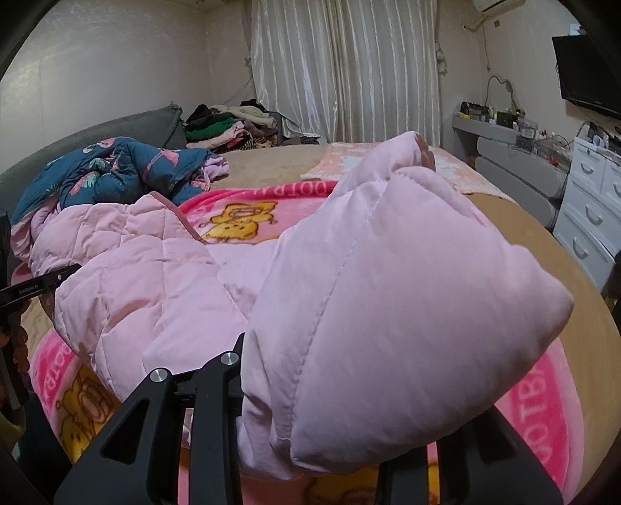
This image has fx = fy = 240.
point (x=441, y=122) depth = 2.13 m
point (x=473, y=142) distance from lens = 1.95 m
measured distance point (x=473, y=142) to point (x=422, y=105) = 0.70 m
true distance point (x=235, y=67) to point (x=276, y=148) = 1.77 m
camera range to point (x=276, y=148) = 1.61 m
